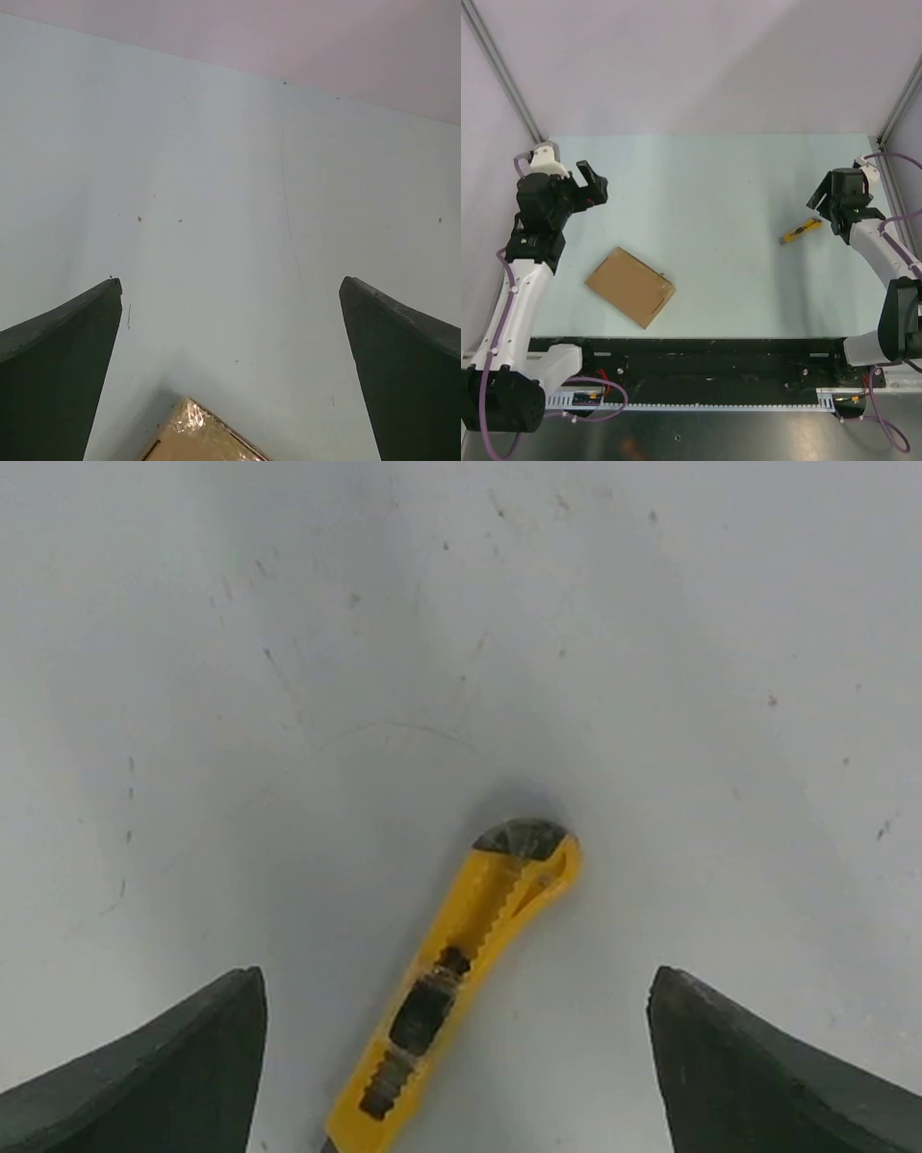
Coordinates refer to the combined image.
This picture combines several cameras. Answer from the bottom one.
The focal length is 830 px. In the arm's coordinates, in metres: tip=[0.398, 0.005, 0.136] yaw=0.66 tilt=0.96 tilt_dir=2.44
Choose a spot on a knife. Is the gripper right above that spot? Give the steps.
Knife: at (448, 1001)
Going straight down, the gripper lands at: (565, 965)
Offset right in the picture: about -0.034 m
Offset up in the picture: about -0.011 m
Picture right, in the arm's axes = (cos(yaw), sin(yaw)) = (cos(0.66), sin(0.66)) = (0.790, 0.613)
Picture up, in the arm's axes = (-sin(yaw), cos(yaw)) = (-0.613, 0.790)
Move = offset right * picture right + offset up * picture up = -0.034 * (0.790, 0.613) + (-0.011) * (-0.613, 0.790) = (-0.020, -0.030) m
Target = tip + move = (0.398, 0.005) + (-0.020, -0.030) = (0.378, -0.025) m
Distance to move = sqrt((-0.020)^2 + (-0.030)^2) = 0.036 m
Lined up (within 0.02 m)? 0.036 >= 0.02, so no
